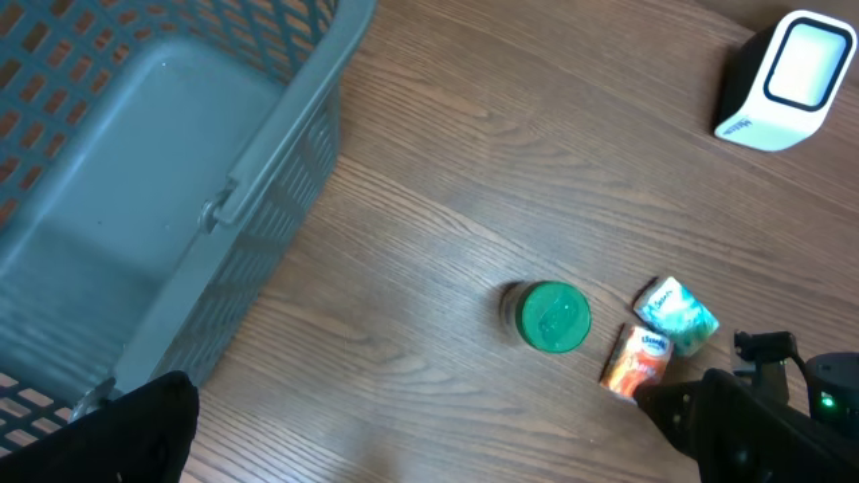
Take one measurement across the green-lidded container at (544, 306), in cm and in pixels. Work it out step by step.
Actual size ~ 6.3 cm
Opposite edges: (545, 282), (545, 352)
Size in pixels = 352 - 282 = 70 px
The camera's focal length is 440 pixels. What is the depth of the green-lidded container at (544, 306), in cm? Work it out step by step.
Distance from the camera = focal length * actual size / size in pixels = 440 * 6.3 / 70 = 39.6 cm
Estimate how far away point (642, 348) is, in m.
0.456
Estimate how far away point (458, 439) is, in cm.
46.0
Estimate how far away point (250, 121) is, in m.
0.474
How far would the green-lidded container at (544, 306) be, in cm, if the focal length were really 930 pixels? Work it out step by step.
Distance from the camera = focal length * actual size / size in pixels = 930 * 6.3 / 70 = 83.7 cm
